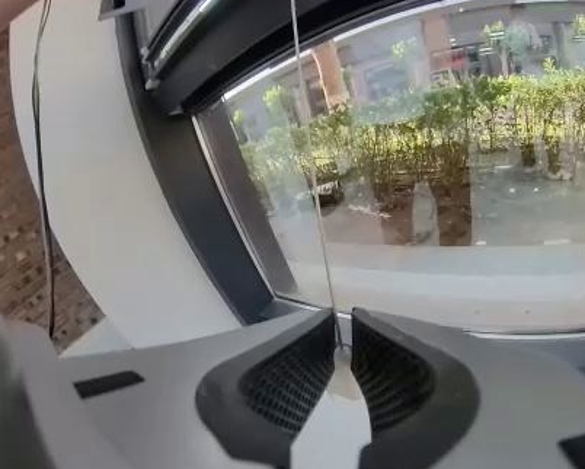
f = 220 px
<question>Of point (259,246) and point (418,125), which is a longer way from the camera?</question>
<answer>Point (259,246)</answer>
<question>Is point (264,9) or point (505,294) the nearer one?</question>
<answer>Point (264,9)</answer>
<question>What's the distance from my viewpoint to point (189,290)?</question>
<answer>55.7 cm</answer>
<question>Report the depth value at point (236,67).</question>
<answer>29.8 cm</answer>
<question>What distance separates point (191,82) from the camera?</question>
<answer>31.9 cm</answer>
